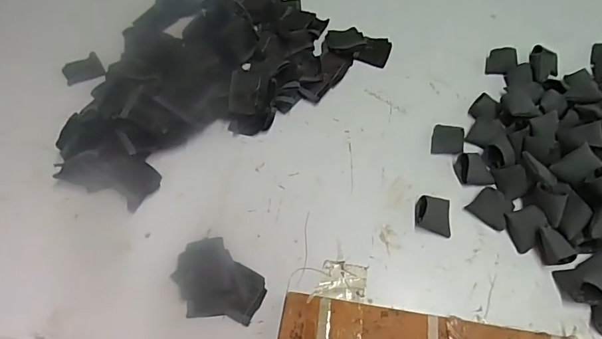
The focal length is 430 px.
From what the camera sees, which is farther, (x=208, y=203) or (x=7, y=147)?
(x=7, y=147)

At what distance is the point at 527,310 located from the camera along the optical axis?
1.356 ft

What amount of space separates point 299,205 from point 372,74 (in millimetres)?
231

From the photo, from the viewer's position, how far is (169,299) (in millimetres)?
425

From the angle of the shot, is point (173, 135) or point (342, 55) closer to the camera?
point (173, 135)

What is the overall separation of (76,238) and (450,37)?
0.568 metres

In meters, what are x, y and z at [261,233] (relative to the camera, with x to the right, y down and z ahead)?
(-0.043, 0.069, 0.464)

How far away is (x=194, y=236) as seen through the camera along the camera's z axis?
463mm

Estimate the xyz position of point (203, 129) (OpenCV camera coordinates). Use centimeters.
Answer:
(-12.3, -5.0, 54.0)

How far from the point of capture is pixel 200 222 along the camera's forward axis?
0.473 m

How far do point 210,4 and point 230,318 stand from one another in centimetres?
47.3

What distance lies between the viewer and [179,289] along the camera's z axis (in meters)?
0.428

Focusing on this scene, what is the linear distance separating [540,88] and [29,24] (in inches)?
29.67

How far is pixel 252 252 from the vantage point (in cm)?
45.1

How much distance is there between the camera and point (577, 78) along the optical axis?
561 millimetres

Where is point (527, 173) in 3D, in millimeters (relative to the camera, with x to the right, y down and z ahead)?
(247, 4, 467)

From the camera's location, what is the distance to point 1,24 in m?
0.678

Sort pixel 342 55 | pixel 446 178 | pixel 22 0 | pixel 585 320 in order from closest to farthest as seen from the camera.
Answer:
pixel 585 320
pixel 446 178
pixel 342 55
pixel 22 0

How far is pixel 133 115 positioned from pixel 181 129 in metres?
0.057

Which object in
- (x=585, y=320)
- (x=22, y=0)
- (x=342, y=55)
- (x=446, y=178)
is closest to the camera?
(x=585, y=320)

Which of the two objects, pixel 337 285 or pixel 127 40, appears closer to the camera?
pixel 337 285

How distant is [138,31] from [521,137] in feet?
1.822

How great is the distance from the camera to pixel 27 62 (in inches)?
24.62
